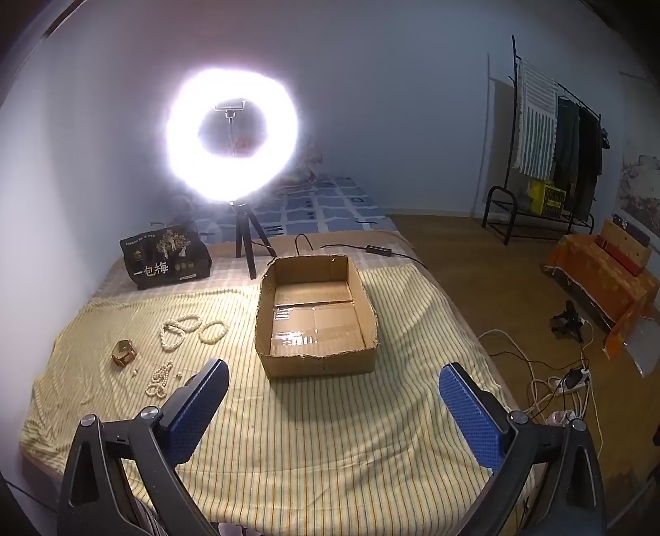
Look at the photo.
Query: How much distance lies between the spot at pixel [289, 338] and the spot at pixel [346, 200], point to point? Answer in inches.
Result: approximately 36 in
Query: For this photo, is the spot at pixel [346, 200] or the spot at pixel [132, 402] closer to the camera?
Result: the spot at pixel [132, 402]
Query: Looking at this photo, what's the depth of the spot at pixel [310, 412]? Answer in inches.
Result: approximately 12 in
